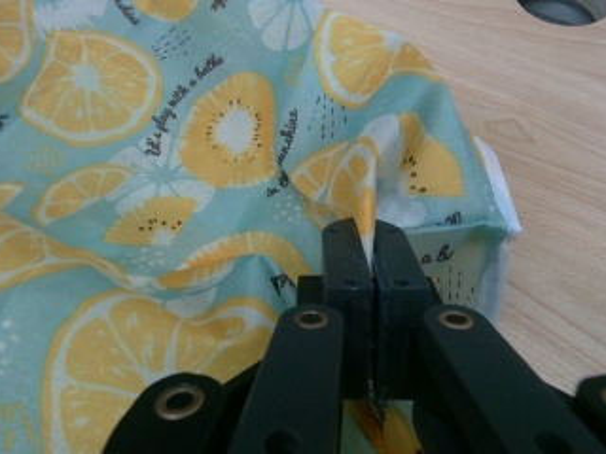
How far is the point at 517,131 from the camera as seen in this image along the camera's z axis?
17.3cm

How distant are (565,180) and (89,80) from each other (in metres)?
0.209

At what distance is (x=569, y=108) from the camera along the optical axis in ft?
0.576

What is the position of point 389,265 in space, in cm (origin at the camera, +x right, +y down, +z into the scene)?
(1.8, 0.8, 8.4)

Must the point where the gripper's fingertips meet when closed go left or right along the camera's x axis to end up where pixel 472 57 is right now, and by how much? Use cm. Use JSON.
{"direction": "right", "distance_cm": 6.7}

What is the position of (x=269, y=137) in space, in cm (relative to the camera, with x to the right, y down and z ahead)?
(-1.3, -3.7, 17.3)

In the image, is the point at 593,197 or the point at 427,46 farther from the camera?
the point at 427,46

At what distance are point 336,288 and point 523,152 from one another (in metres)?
0.132

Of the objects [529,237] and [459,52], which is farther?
[459,52]

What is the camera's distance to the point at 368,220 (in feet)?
0.327

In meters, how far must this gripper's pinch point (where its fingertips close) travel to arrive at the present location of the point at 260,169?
0.073

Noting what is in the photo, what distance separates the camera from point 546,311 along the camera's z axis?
139mm

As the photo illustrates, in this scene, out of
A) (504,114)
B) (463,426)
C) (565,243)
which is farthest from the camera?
(504,114)

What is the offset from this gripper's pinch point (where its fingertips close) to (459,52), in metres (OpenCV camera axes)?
(0.062, -0.092, 0.085)

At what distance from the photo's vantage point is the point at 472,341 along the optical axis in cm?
6.3

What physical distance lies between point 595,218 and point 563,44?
9.6cm

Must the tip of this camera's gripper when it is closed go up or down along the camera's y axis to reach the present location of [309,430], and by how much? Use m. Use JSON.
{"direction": "down", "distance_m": 0.018}

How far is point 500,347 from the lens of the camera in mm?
61

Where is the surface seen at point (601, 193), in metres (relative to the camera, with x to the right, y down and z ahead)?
(0.118, -0.013, 0.156)

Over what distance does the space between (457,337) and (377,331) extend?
0.020 metres

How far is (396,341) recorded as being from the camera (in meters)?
0.078

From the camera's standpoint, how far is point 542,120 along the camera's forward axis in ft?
0.572

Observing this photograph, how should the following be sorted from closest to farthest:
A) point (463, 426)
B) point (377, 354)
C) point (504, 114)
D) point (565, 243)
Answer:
point (463, 426) → point (377, 354) → point (565, 243) → point (504, 114)

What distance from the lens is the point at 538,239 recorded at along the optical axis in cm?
15.1

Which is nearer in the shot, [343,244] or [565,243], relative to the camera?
[343,244]

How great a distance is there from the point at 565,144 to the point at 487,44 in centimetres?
6.6

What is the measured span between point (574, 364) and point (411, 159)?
87 mm
